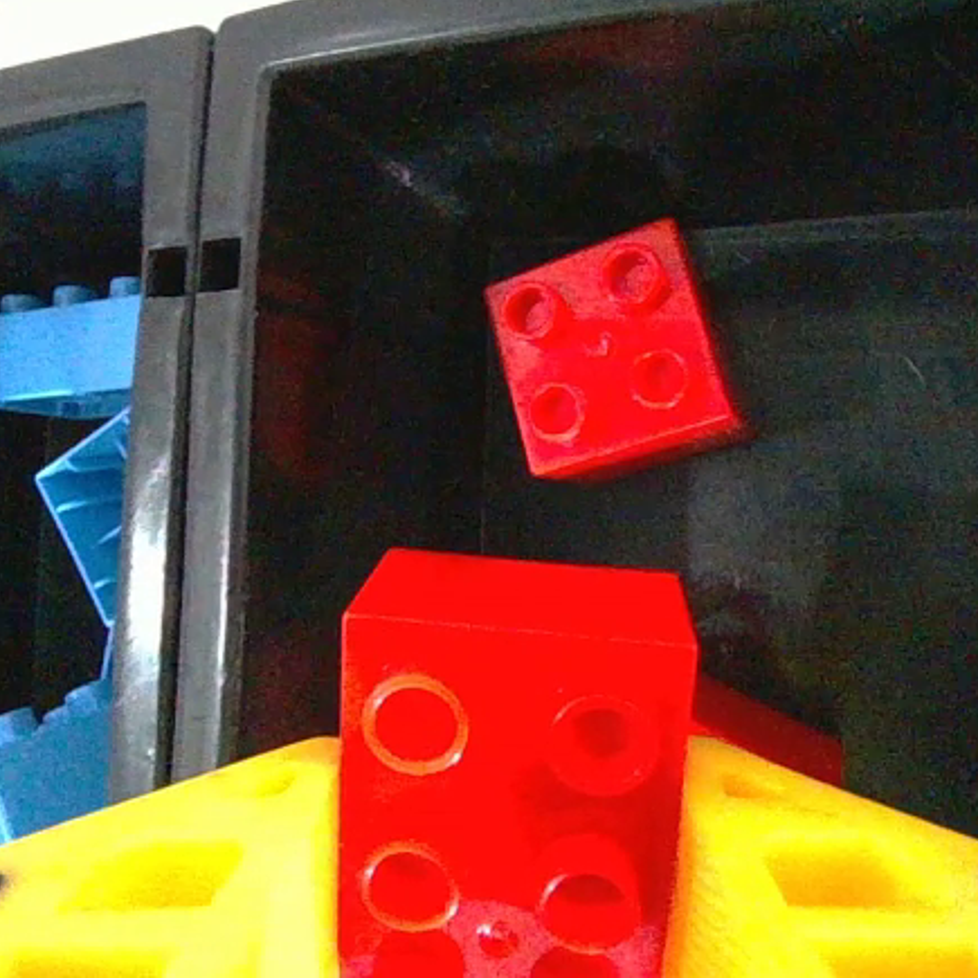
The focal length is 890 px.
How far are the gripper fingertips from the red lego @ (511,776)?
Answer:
My estimate: 0.7 inches.
